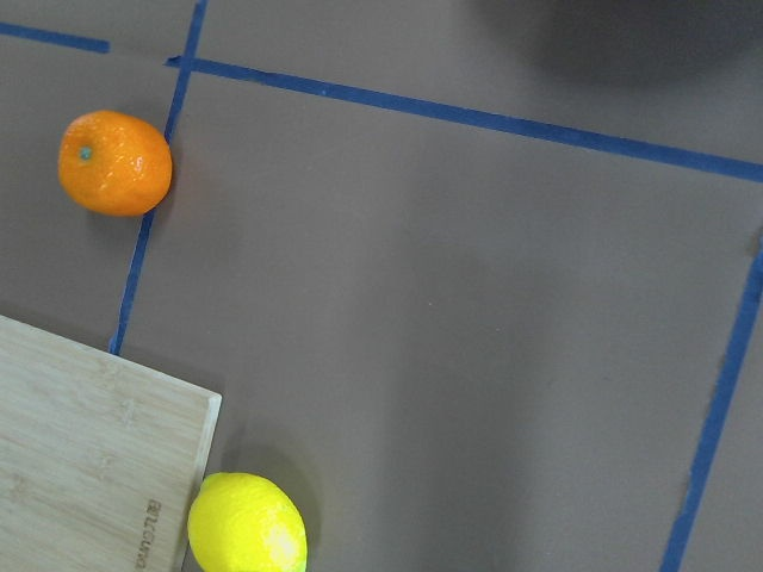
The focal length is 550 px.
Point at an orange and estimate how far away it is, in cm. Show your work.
Pixel: (116, 162)
Opposite edges: (105, 215), (125, 114)
Apparent span = sqrt((125 - 105)^2 + (215 - 114)^2) = 103 px
Real span ≈ 7.0 cm
Distance = focal length * real span / apparent span = 550 * 7.0 / 103 = 37.4 cm
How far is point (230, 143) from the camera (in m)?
0.403
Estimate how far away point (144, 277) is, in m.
0.421
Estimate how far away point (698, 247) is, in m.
0.326
